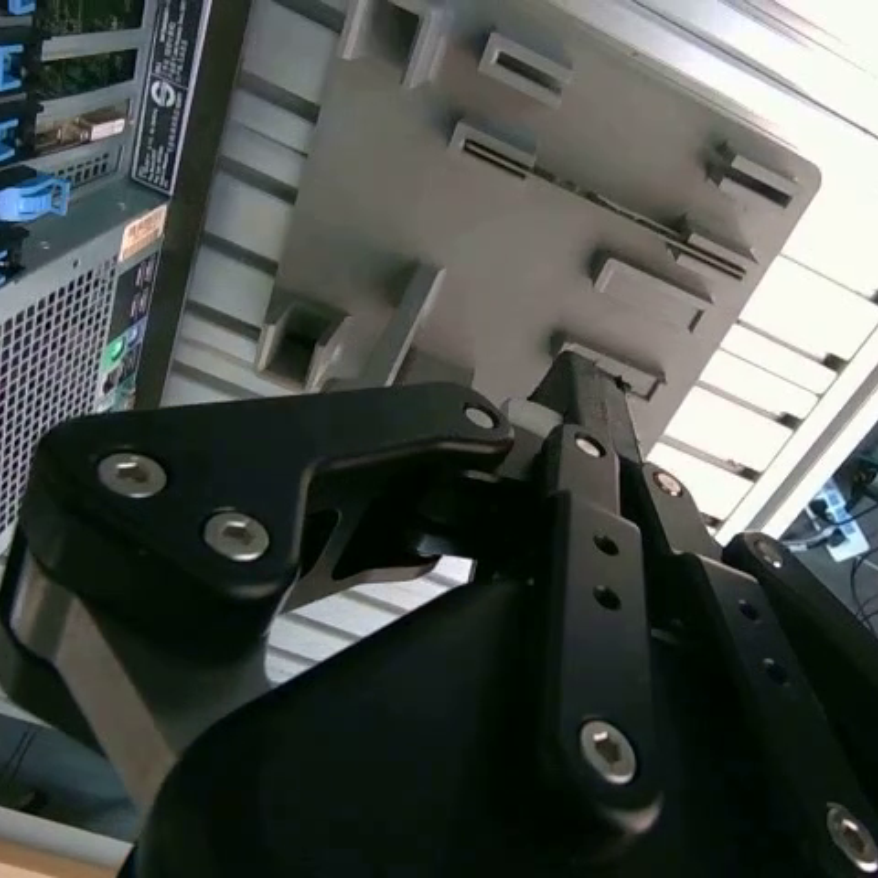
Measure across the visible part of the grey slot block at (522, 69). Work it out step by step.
Actual span ≈ 3.5 cm
Edges: (485, 51), (564, 89)
Span in pixels = √((564 − 485)² + (89 − 51)²) = 88 px
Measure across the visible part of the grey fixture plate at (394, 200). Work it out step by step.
Actual span ≈ 21.9 cm
Edges: (308, 161), (760, 277)
Span in pixels = √((760 − 308)² + (277 − 161)²) = 467 px
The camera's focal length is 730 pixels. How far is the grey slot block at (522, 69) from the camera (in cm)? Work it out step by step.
Distance = focal length × actual span ÷ span in pixels = 730 × 3.5 ÷ 88 = 29.0 cm
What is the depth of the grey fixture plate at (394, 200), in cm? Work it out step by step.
Distance = focal length × actual span ÷ span in pixels = 730 × 21.9 ÷ 467 = 34.2 cm
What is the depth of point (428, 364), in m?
0.370
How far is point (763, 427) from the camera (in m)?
0.402
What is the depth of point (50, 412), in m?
0.300
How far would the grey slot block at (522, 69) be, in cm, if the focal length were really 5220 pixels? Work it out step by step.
Distance = focal length × actual span ÷ span in pixels = 5220 × 3.5 ÷ 88 = 207.6 cm
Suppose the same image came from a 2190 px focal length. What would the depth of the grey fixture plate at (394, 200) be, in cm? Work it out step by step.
Distance = focal length × actual span ÷ span in pixels = 2190 × 21.9 ÷ 467 = 102.7 cm
